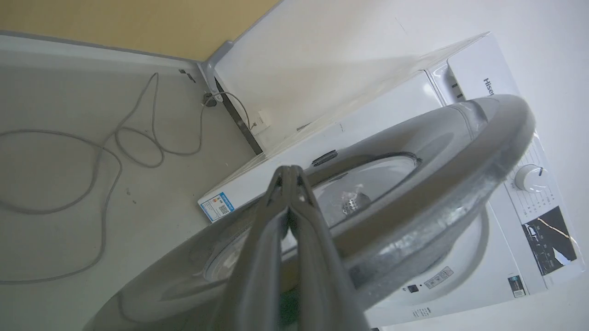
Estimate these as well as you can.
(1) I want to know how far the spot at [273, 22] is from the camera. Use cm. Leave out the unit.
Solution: 101.1
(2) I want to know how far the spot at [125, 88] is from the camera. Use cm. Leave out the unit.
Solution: 73.1
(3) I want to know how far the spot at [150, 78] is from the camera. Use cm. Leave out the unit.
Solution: 83.6
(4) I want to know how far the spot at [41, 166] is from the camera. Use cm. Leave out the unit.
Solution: 46.8
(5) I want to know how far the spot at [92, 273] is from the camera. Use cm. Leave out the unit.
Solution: 46.0
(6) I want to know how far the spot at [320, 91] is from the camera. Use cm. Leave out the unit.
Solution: 103.3
